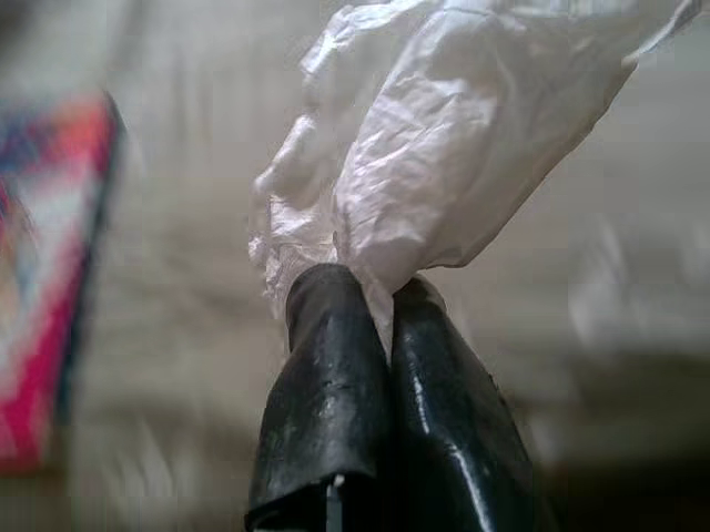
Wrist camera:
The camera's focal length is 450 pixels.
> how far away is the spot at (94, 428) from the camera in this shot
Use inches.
7.8 inches.
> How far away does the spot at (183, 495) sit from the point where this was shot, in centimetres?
Somewhere near 20.0 centimetres.
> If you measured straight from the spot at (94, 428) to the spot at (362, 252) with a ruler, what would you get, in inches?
Just about 7.4 inches.
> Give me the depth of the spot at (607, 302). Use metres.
The spot at (607, 302) sits about 0.236 metres away.
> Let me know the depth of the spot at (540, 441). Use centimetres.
The spot at (540, 441) sits about 22.2 centimetres away.
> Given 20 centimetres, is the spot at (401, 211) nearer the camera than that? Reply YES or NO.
YES.
